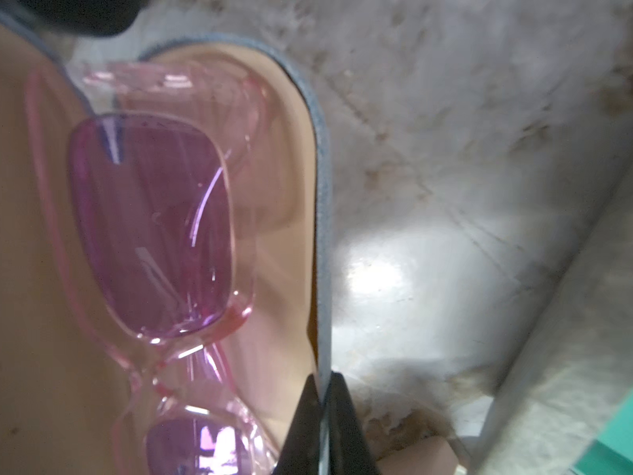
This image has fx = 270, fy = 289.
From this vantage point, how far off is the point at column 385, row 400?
16.5 centimeters
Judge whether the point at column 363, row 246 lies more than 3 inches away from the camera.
yes
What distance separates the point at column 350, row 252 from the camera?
13.1 centimeters
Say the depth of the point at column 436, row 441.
16.5 centimeters
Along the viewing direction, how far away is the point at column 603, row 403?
6.7 centimeters
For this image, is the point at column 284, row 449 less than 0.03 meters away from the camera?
no
